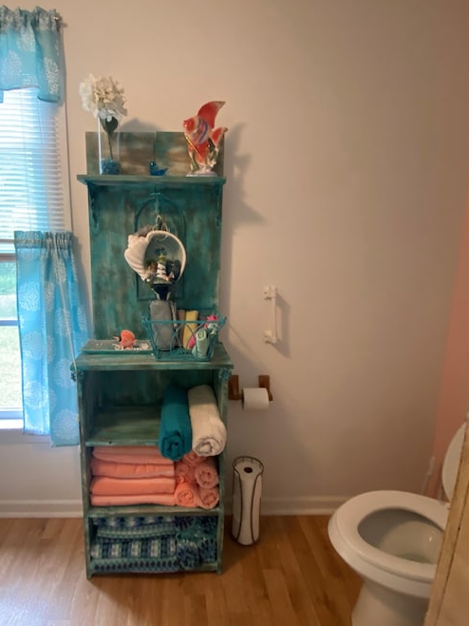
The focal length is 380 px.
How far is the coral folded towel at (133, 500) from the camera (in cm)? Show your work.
Opposite edges: (90, 501), (175, 500)
Actual size ≈ 33.7 cm
Apparent size = √((175 - 90)² + (501 - 500)²) = 85 px
Distance from the camera = focal length × actual size / apparent size = 380 × 33.7 / 85 = 150.7 cm
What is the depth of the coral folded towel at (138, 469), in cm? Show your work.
Opposite edges: (91, 468), (174, 470)
Actual size ≈ 33.2 cm
Apparent size = √((174 - 91)² + (470 - 468)²) = 83 px
Distance from the camera = focal length × actual size / apparent size = 380 × 33.2 / 83 = 152.0 cm
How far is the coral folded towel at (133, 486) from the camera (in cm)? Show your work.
Opposite edges: (90, 486), (175, 486)
Actual size ≈ 33.6 cm
Apparent size = 175 - 90 = 85 px
Distance from the camera = focal length × actual size / apparent size = 380 × 33.6 / 85 = 150.2 cm
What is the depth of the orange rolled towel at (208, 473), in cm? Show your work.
Opposite edges: (206, 457), (206, 489)
Actual size ≈ 12.4 cm
Apparent size = 489 - 457 = 32 px
Distance from the camera = focal length × actual size / apparent size = 380 × 12.4 / 32 = 147.2 cm
